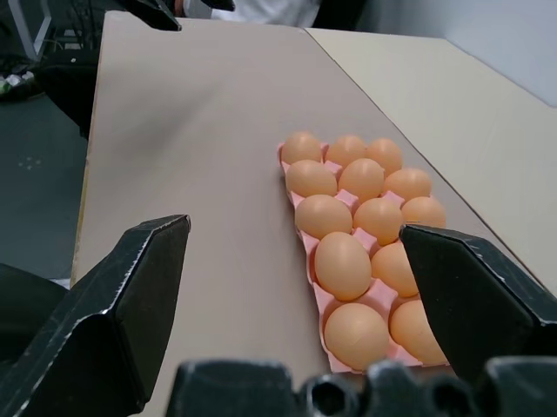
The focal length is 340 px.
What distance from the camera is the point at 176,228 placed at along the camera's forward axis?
0.298 ft

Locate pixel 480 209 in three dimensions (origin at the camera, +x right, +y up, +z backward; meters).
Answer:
(0.221, -0.003, -0.368)

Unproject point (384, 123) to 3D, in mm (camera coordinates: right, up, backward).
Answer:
(151, 115, -476)

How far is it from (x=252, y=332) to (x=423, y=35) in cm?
98.3

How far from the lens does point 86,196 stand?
0.973 ft

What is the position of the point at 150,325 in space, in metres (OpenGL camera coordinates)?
(-0.025, -0.024, -0.069)

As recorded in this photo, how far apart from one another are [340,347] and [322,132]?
0.292 m

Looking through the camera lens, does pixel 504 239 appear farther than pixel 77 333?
Yes

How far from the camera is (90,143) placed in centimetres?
35.1

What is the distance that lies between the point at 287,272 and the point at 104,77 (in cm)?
37.2

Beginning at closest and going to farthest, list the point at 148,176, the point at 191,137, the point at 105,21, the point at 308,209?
the point at 308,209 → the point at 148,176 → the point at 191,137 → the point at 105,21

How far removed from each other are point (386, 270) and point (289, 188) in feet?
0.346

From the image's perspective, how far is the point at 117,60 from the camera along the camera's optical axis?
496 mm

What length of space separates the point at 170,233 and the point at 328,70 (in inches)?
22.48

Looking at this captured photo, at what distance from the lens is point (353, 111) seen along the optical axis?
0.490m

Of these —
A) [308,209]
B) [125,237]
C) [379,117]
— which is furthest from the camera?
[379,117]

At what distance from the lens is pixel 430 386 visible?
0.048 meters

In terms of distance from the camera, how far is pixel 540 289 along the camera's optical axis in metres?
0.063

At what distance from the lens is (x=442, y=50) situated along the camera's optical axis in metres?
0.794

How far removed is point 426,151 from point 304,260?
0.834 ft

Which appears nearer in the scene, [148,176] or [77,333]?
[77,333]

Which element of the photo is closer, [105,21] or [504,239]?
[504,239]

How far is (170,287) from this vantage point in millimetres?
83
